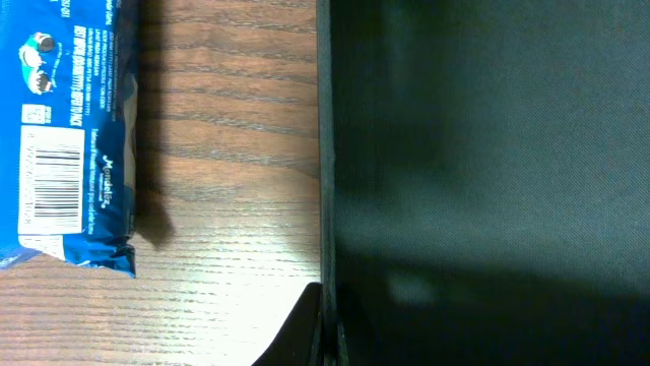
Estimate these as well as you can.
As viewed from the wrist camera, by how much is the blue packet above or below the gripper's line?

up: 67 mm

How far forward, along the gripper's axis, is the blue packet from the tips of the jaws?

about 52 mm

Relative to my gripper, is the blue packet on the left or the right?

left

